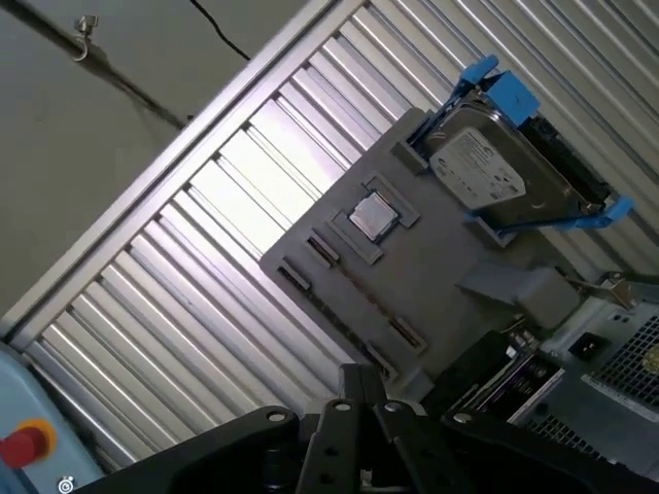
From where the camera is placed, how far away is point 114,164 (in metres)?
1.134

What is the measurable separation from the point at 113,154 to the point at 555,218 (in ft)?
3.875

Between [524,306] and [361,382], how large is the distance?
0.147 m

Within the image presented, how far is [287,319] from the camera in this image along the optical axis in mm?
379

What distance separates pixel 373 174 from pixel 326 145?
2.09 inches

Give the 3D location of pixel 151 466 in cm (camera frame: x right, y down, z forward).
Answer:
(-3.6, 4.4, 8.2)

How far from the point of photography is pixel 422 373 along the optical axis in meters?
0.369

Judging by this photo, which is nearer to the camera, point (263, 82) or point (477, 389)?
point (477, 389)

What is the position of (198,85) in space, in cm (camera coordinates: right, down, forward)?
(-36.6, -46.1, 112.2)

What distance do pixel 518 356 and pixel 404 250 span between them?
0.127 metres

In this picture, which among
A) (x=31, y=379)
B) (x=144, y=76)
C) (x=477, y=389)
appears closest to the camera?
(x=477, y=389)

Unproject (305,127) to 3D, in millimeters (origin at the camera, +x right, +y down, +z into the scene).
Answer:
(-23, -115, 374)

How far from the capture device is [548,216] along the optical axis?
0.868ft

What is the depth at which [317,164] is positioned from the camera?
0.374 m

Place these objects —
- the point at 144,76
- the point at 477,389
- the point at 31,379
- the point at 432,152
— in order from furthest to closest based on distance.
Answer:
the point at 144,76
the point at 31,379
the point at 432,152
the point at 477,389

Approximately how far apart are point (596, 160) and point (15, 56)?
1424 millimetres

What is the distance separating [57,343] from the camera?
377mm

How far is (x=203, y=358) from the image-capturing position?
38.0 cm

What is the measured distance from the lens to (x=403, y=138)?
0.332 m

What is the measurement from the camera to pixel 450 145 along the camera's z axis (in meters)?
0.292

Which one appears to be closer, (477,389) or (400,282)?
(477,389)

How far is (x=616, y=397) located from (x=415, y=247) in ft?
0.600

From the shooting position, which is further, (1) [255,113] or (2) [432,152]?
(1) [255,113]
